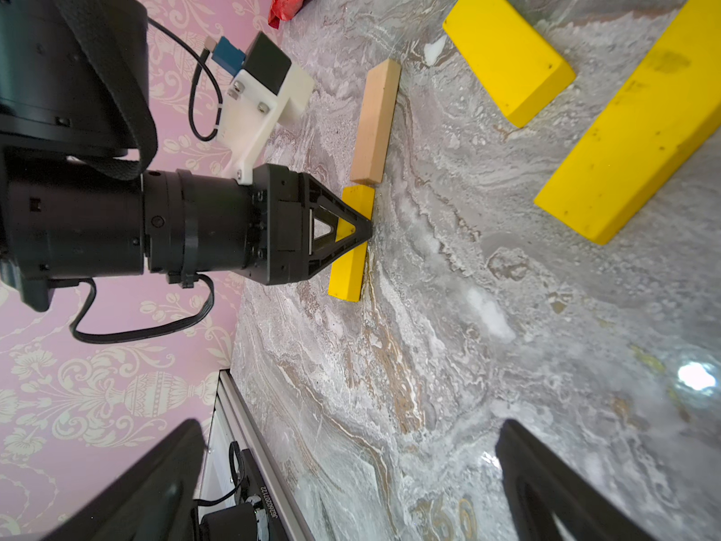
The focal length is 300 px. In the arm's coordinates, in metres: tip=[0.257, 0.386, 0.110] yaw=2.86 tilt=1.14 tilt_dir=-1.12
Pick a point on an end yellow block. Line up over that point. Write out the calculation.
End yellow block: at (516, 63)
Spot straight below the gripper: (514, 411)
Error right in the picture ~ 0.035 m
Error up in the picture ~ 0.156 m
Picture right, in the arm's axes = (cos(yaw), sin(yaw)) = (cos(2.86), sin(2.86)) = (-0.961, 0.278)
Picture up, in the arm's axes = (-sin(yaw), cos(yaw)) = (-0.278, -0.961)
Move = error right * picture right + error up * picture up = 0.035 * (-0.961, 0.278) + 0.156 * (-0.278, -0.961) = (-0.077, -0.140) m
Goal = tip + move = (0.257, 0.386) + (-0.077, -0.140) = (0.180, 0.246) m
Distance to move = sqrt((-0.077)**2 + (-0.140)**2) = 0.160 m
Lined up before the move (within 0.02 m)? 0.160 >= 0.02, so no
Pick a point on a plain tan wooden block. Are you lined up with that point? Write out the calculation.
Plain tan wooden block: at (383, 78)
Spot straight below the gripper: (514, 411)
Error right in the picture ~ -0.058 m
Error up in the picture ~ 0.223 m
Picture right, in the arm's axes = (cos(yaw), sin(yaw)) = (cos(2.86), sin(2.86)) = (-0.961, 0.278)
Picture up, in the arm's axes = (-sin(yaw), cos(yaw)) = (-0.278, -0.961)
Move = error right * picture right + error up * picture up = -0.058 * (-0.961, 0.278) + 0.223 * (-0.278, -0.961) = (-0.006, -0.230) m
Goal = tip + move = (0.257, 0.386) + (-0.006, -0.230) = (0.251, 0.156) m
Distance to move = sqrt((-0.006)**2 + (-0.230)**2) = 0.230 m
Lined up (within 0.02 m)? 0.230 >= 0.02, so no
